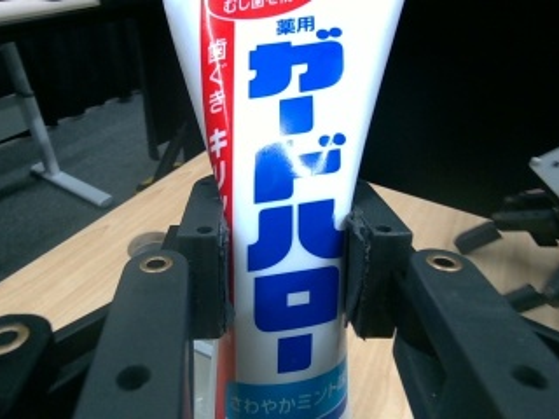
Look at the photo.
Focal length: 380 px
How far away does the spot at pixel (75, 220) sit from the point where this was shot?
Maybe 141.8 cm.

What is the distance between the camera and the spot at pixel (254, 376)?
It's 9.5 cm away.

Give me the range from the camera to the spot at pixel (121, 105).
236.8 cm.

For this image, determine the depth of the tube at (292, 217).
9.0 cm.

what is distance of the spot at pixel (109, 96) to the camera
The depth is 218.3 cm.

